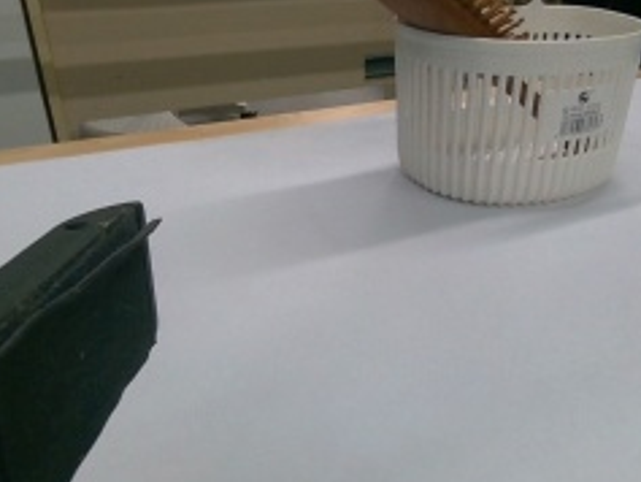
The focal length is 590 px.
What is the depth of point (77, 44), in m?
1.324
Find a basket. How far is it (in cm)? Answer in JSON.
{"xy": [512, 106], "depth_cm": 32.4}
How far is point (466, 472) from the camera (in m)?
0.188
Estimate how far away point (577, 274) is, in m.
0.293
